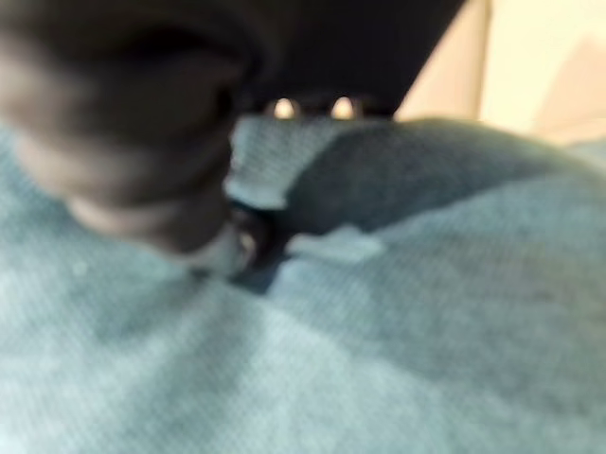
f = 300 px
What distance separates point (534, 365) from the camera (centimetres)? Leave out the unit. 7.9
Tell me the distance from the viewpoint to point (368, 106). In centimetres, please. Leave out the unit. 8.7
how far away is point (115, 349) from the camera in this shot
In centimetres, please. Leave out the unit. 7.6
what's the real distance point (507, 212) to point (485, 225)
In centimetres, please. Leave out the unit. 0.8
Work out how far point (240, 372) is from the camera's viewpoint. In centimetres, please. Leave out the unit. 7.9
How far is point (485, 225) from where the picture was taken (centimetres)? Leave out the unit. 8.7
